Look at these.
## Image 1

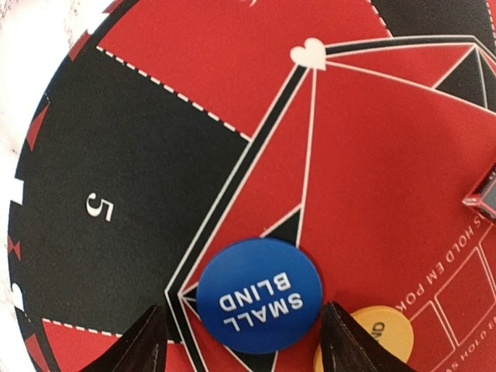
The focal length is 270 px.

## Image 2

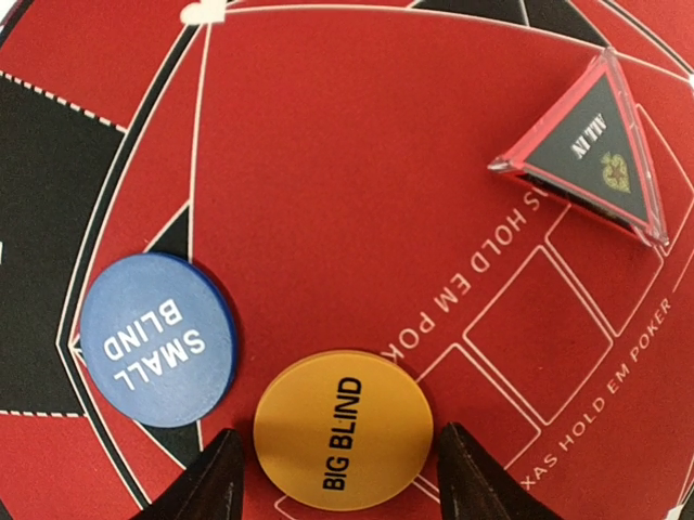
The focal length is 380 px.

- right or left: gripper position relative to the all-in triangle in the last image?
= left
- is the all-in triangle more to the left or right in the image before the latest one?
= right
